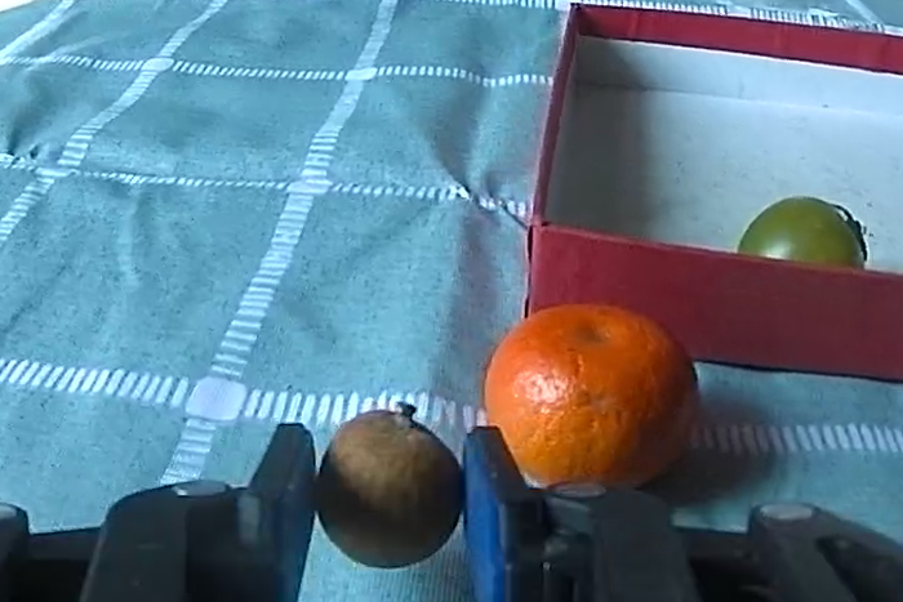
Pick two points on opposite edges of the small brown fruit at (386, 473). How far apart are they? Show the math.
True span ≈ 2.4 cm
Edge pixels: (378, 410), (400, 567)
Apparent span = √((400 − 378)² + (567 − 410)²) = 159 px
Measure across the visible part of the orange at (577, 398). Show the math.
True span ≈ 4.5 cm
Edge pixels: (481, 398), (697, 398)
Apparent span = 697 − 481 = 216 px
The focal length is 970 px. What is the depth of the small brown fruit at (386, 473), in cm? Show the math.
Depth = focal length × true span / apparent span = 970 × 2.4 / 159 = 14.6 cm
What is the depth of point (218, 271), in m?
0.271
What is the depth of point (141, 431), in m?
0.212
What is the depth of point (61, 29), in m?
0.464
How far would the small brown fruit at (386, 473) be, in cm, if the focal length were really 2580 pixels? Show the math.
Depth = focal length × true span / apparent span = 2580 × 2.4 / 159 = 38.9 cm
